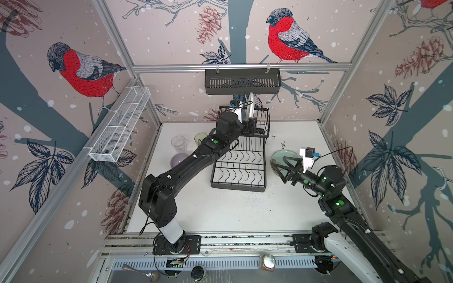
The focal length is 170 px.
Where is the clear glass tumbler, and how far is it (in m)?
(178, 142), 1.081 m
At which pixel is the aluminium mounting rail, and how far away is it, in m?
(213, 243), 0.763 m
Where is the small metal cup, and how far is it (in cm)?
(268, 264), 61.3 cm
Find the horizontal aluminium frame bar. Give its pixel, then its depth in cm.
(208, 66), 93.9 cm
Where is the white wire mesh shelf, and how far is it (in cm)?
(111, 140), 73.0 cm
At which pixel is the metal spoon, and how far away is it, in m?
(153, 276), 0.669 m
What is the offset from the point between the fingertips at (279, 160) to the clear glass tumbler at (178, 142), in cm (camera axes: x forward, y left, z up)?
37.5, 53.2, 6.0
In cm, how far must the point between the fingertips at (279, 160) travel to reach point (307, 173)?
11.8
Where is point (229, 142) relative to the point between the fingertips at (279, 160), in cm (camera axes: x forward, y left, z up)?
-8.0, 20.3, 7.9
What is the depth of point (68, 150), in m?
0.604
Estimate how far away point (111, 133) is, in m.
0.755
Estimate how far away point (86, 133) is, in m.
0.676
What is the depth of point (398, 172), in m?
0.682
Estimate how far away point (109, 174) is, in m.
0.797
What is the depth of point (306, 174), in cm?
63.2
